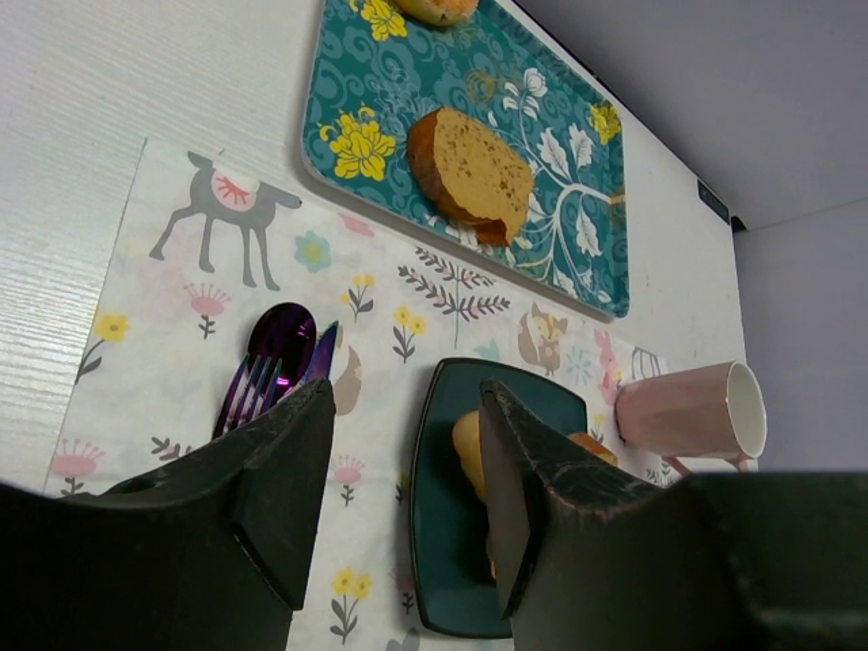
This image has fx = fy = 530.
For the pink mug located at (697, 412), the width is 7.6 cm.
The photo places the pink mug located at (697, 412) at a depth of 44.9 cm.
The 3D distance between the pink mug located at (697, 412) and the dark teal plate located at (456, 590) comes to 25.9 cm.
